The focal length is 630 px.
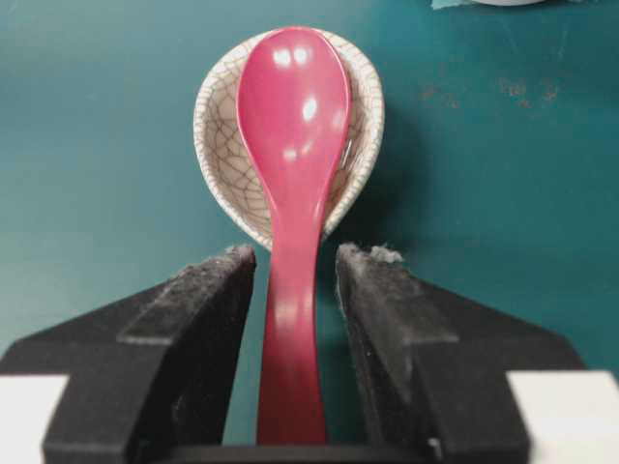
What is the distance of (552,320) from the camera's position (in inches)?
7.11

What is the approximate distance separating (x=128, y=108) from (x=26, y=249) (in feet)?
0.225

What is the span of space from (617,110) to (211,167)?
14.1cm

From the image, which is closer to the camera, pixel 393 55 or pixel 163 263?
pixel 163 263

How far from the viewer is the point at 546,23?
0.804ft

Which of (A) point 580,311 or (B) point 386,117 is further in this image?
(B) point 386,117

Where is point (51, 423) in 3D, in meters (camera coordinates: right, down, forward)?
(-0.030, 0.021, 0.073)

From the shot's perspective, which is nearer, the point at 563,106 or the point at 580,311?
the point at 580,311

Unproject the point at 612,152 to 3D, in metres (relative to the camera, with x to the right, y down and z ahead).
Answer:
(0.102, -0.030, 0.209)

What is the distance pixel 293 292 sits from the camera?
0.558 feet

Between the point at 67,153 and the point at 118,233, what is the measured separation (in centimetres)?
4.7

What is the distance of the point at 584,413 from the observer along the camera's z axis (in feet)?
0.245

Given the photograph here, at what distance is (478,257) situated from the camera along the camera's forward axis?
19.4 cm

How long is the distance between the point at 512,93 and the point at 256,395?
141 millimetres

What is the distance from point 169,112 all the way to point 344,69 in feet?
0.254

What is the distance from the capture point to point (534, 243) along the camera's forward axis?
195mm

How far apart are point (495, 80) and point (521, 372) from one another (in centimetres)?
17.4

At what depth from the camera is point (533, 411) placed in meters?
0.075

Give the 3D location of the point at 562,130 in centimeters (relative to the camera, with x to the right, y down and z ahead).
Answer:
(8.9, -3.8, 21.7)

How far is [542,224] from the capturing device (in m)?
0.198

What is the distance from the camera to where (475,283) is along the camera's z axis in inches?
7.47
